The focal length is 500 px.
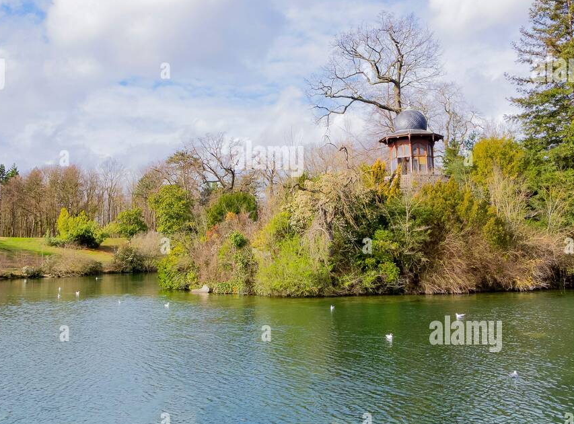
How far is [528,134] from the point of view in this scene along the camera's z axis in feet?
107

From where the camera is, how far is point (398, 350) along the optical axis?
1377 centimetres

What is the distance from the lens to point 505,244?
2596 centimetres

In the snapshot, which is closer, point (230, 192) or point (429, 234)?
point (429, 234)

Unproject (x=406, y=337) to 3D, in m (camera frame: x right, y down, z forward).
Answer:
(3.55, 3.75, 15.24)

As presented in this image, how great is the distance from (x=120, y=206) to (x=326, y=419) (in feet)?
225

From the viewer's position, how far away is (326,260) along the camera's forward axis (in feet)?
77.2

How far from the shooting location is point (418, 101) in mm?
41365

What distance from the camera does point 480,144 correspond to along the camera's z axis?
32.0 metres

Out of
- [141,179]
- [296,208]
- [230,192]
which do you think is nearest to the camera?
[296,208]

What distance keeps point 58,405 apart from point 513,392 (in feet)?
29.9

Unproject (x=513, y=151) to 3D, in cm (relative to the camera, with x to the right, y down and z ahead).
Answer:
(1420, -385, 3167)

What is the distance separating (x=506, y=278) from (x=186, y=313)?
1608cm

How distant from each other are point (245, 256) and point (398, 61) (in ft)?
67.6

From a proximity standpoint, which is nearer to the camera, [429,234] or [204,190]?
[429,234]

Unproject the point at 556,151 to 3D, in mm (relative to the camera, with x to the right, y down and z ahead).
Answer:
(15750, -3551, 29614)

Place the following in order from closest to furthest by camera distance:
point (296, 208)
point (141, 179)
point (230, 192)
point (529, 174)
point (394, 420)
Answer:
point (394, 420)
point (296, 208)
point (529, 174)
point (230, 192)
point (141, 179)

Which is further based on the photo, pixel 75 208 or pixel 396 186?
pixel 75 208

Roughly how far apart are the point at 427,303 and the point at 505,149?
14.6 m

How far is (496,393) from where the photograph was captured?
407 inches

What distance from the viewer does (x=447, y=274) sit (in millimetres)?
24759

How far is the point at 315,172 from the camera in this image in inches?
1013

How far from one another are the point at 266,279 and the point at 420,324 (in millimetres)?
9829
